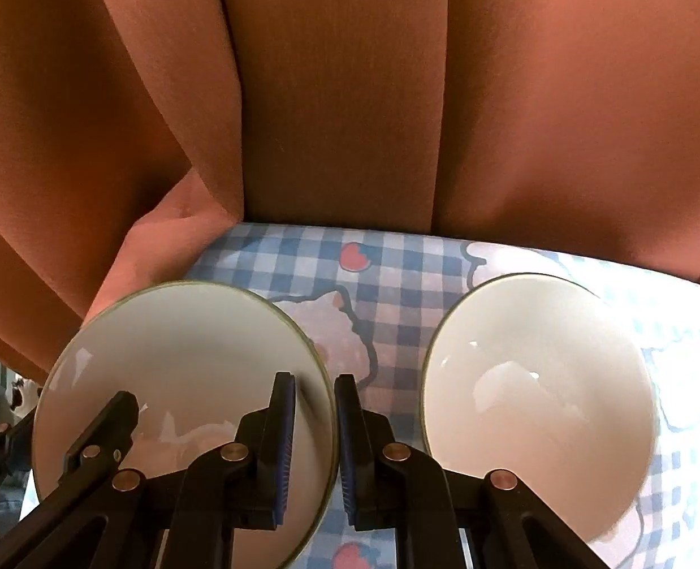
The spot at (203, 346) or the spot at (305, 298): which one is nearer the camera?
the spot at (203, 346)
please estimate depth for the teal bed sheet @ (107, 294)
I'd need a view that shows the teal bed sheet, and this one doesn't.
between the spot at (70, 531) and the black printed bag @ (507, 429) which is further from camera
This photo doesn't show any black printed bag.
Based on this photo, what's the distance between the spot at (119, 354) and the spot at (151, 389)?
approx. 22 mm
